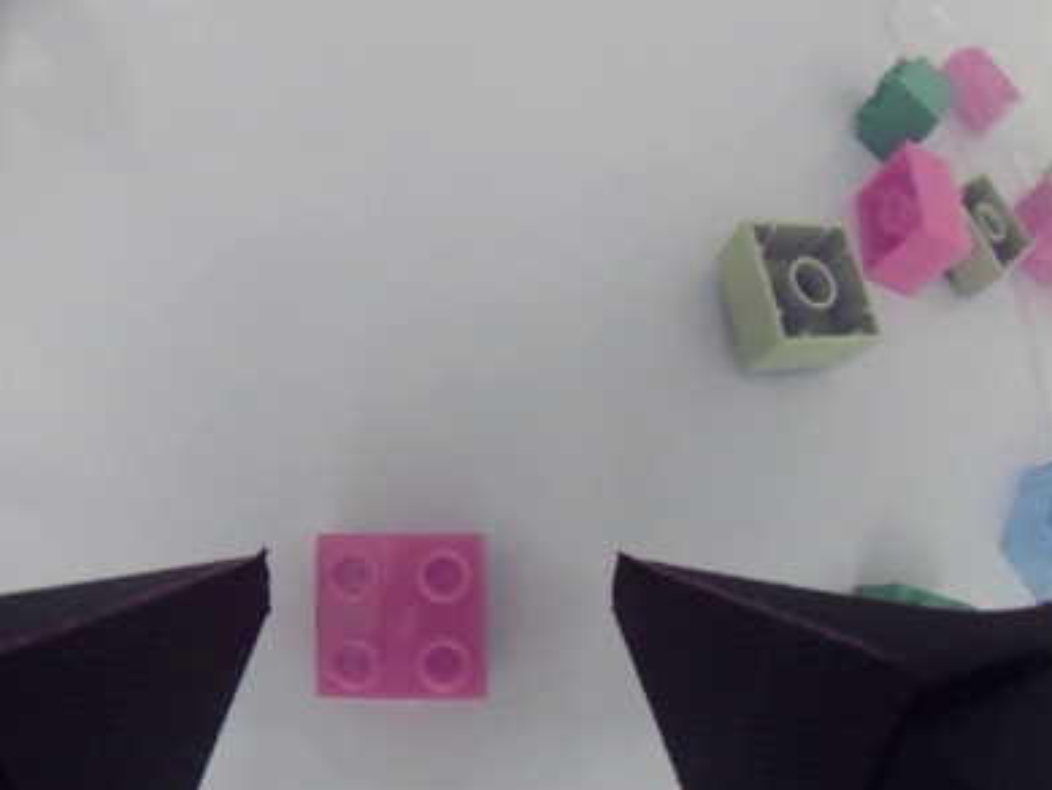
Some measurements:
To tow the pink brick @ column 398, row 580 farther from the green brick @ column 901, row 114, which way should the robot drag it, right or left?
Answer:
left
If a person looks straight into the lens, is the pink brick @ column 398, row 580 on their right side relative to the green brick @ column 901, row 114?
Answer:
yes
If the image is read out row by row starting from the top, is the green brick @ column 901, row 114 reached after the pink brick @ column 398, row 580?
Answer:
no
